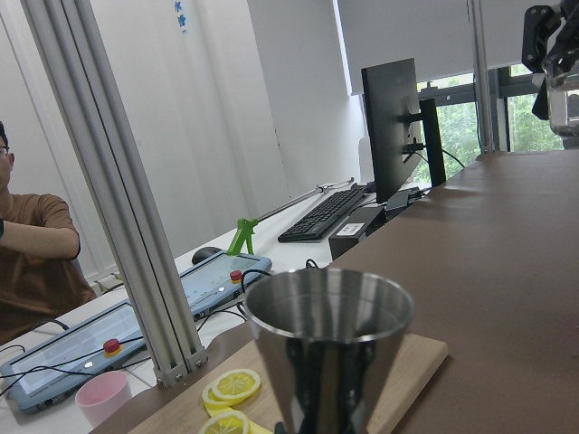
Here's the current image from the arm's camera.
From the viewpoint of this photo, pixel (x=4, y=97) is 80.3in away.
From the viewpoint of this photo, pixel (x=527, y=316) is 21.3in away.
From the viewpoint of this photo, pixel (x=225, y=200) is 112.8in away.
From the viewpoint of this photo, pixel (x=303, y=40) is 101.0in away.
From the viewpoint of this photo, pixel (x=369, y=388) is 6.0in away.
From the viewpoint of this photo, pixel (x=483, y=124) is 51.7in away.
